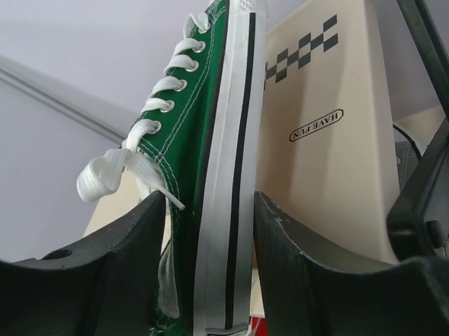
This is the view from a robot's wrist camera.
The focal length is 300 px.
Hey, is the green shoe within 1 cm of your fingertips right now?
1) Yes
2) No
2
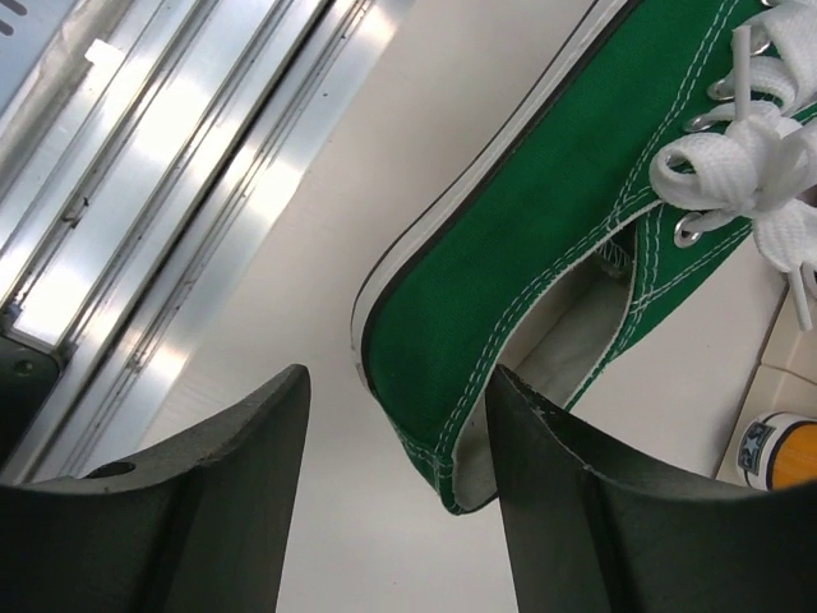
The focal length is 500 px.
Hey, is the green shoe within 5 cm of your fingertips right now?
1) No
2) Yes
1
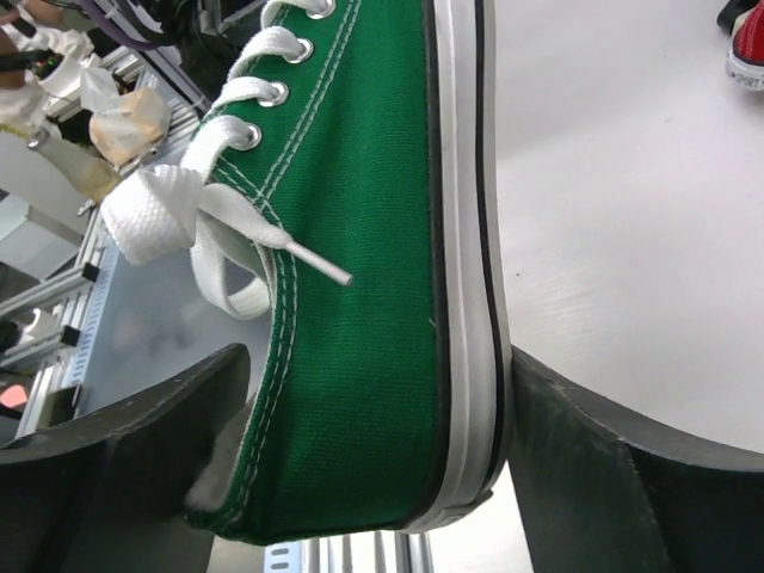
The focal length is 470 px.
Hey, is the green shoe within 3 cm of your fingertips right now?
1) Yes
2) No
2
